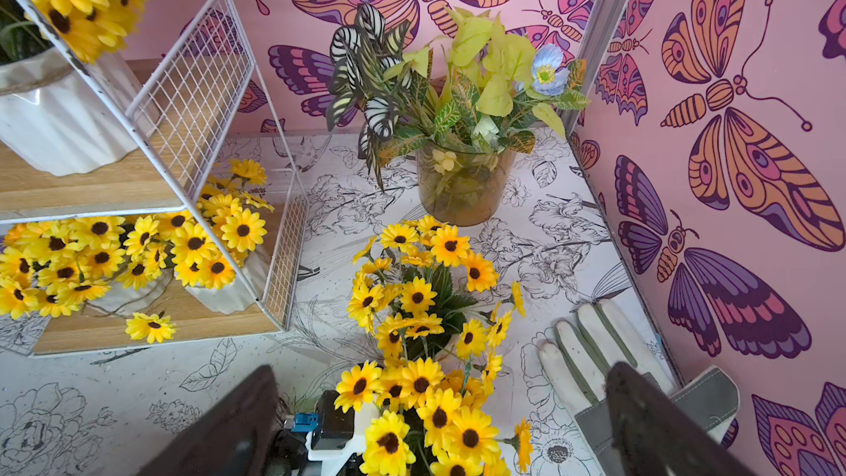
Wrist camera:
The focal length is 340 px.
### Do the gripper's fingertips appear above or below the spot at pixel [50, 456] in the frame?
above

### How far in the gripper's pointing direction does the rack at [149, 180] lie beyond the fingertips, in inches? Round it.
~6 in

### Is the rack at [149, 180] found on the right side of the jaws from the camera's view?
no

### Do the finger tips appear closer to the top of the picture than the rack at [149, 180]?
no

